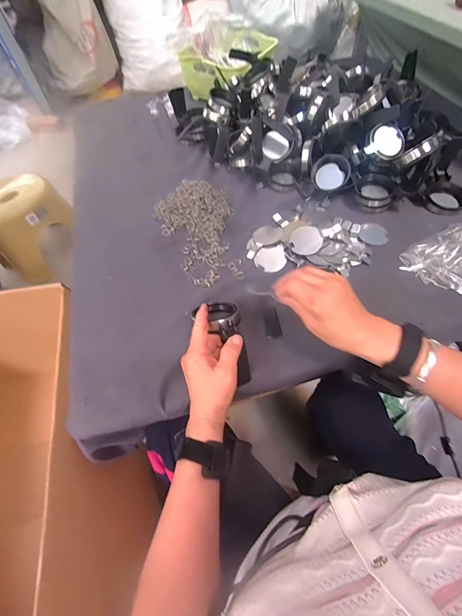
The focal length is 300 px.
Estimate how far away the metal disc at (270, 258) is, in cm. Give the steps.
Edge pixels: (253, 259), (287, 259)
Real size ≈ 6.0 cm
Size in the image = 287 − 253 = 34 px
Depth = focal length × real size ÷ size in the image = 300 × 6.0 ÷ 34 = 52.9 cm
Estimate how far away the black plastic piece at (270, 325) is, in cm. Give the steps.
Edge pixels: (268, 307), (275, 339)
Real size ≈ 5.0 cm
Size in the image = √((275 − 268)² + (339 − 307)²) = 33 px
Depth = focal length × real size ÷ size in the image = 300 × 5.0 ÷ 33 = 45.5 cm
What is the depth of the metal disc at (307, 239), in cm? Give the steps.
Edge pixels: (288, 240), (323, 240)
Real size ≈ 6.0 cm
Size in the image = 323 − 288 = 35 px
Depth = focal length × real size ÷ size in the image = 300 × 6.0 ÷ 35 = 51.4 cm
